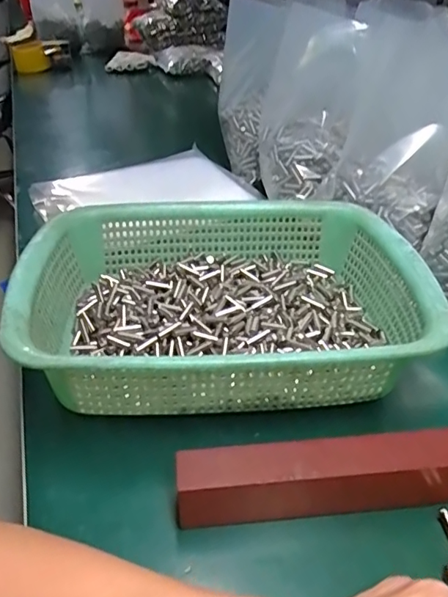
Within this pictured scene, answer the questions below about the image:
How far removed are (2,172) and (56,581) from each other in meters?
2.27

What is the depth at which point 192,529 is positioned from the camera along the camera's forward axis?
283 mm

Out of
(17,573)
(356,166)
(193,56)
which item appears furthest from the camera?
(193,56)

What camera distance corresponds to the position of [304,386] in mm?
327

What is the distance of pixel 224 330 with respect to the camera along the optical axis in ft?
1.28

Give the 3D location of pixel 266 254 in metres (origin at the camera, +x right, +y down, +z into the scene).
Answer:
(0.042, -0.043, 0.490)

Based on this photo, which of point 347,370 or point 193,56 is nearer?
point 347,370

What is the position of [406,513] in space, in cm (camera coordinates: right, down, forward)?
(10.8, 12.7, 29.3)

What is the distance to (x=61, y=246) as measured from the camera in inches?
16.56

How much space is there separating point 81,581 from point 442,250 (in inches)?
14.61

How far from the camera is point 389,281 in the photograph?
40.5 centimetres

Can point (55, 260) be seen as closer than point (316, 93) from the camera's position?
Yes

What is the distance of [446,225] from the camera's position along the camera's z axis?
1.421 feet

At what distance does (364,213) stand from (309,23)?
26.2 cm

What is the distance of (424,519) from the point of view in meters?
0.29

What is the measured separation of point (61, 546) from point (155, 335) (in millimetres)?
168

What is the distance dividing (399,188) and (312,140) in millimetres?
144

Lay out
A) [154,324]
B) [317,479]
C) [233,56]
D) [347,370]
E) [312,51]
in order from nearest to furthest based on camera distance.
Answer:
[317,479] → [347,370] → [154,324] → [312,51] → [233,56]

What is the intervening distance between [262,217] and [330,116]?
189mm

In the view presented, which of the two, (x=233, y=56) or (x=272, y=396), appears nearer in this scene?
(x=272, y=396)

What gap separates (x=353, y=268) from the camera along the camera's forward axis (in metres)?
0.46

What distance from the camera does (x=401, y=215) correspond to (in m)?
0.47

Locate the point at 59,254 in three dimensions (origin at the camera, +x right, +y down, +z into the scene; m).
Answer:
(-0.137, -0.036, 0.413)
